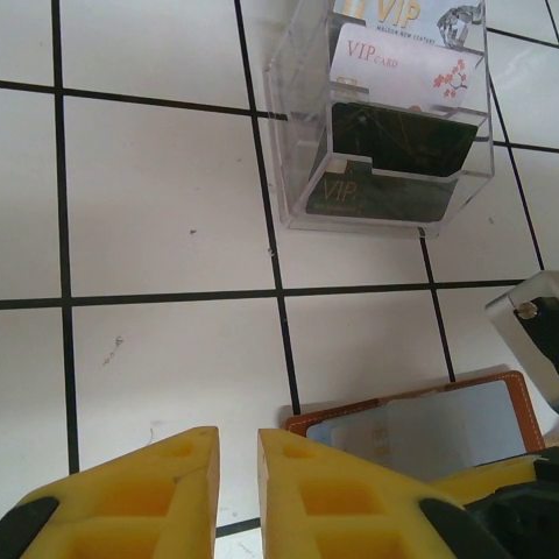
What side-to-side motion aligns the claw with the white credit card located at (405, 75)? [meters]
0.085 meters to the right
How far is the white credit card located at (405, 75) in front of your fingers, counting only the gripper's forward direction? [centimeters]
18.5 centimeters
